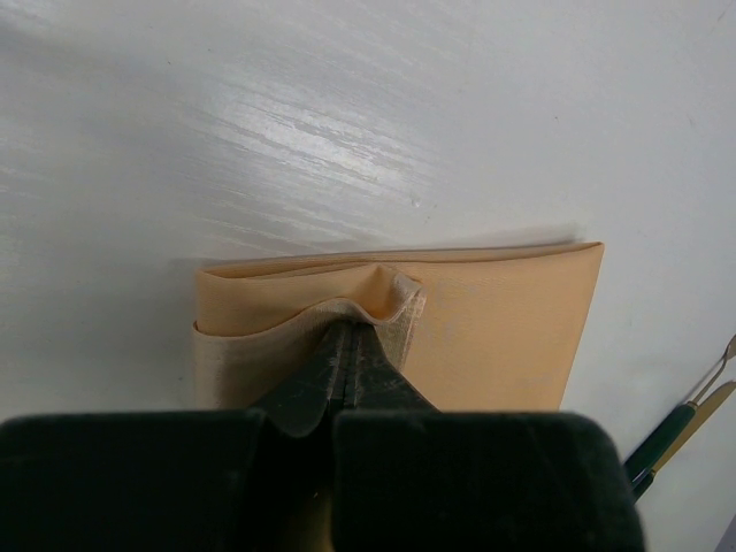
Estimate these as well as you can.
**camera to the point at (225, 309) distance pls
(Unit: centimetres) Leave out the unit.**
12.6

**camera to the point at (561, 62) distance pls
(Unit: centimetres) Leave out the unit.**
16.2

**camera to the point at (407, 359) distance pls
(Unit: centimetres) Leave out the unit.**
17.3

